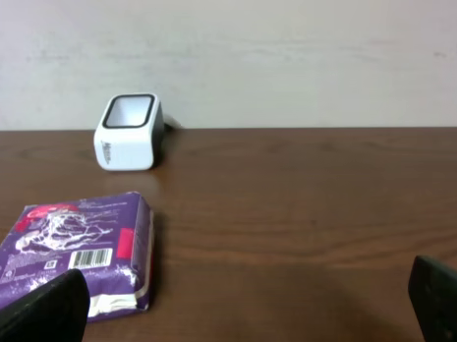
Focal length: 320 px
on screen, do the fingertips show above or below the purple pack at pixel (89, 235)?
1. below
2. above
1.
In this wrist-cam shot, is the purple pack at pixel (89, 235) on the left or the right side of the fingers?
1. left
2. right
1.
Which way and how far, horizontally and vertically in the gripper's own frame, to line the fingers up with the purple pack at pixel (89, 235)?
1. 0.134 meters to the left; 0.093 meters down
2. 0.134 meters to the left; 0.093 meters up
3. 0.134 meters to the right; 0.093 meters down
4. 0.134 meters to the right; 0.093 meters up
1.
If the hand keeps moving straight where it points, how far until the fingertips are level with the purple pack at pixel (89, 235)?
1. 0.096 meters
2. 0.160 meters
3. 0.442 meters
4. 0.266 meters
2.
